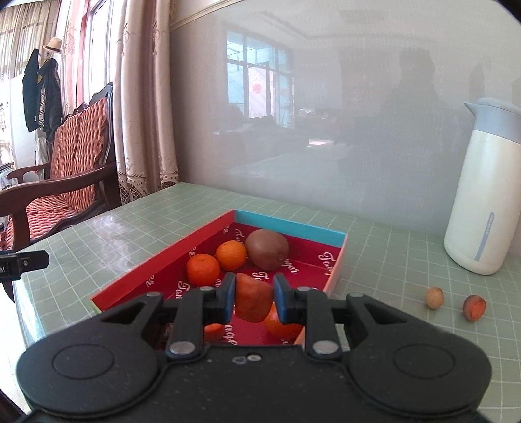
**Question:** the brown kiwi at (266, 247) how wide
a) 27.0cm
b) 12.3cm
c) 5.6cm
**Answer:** c) 5.6cm

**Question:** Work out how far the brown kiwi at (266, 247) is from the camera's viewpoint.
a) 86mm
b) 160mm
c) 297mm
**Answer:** c) 297mm

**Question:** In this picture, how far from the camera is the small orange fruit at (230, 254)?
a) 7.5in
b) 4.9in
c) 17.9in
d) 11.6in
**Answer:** d) 11.6in

